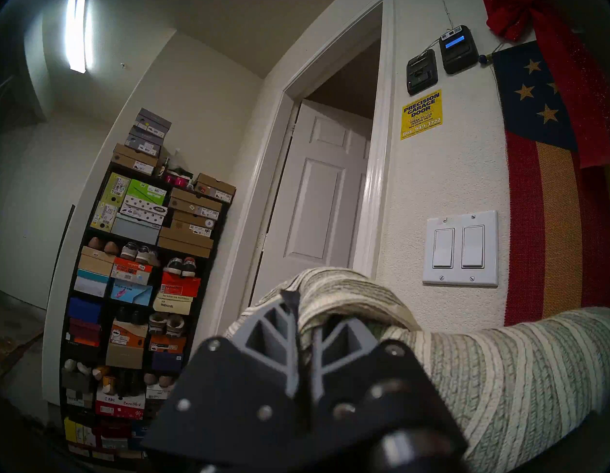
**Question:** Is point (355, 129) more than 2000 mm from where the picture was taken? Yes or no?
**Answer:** No.

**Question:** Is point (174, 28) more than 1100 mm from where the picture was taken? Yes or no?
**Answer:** Yes.

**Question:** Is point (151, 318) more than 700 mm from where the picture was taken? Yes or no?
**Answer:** Yes.

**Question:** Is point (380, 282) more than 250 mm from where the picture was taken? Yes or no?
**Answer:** Yes.

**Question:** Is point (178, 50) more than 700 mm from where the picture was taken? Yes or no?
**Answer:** Yes.

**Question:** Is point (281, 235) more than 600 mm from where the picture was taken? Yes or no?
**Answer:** Yes.

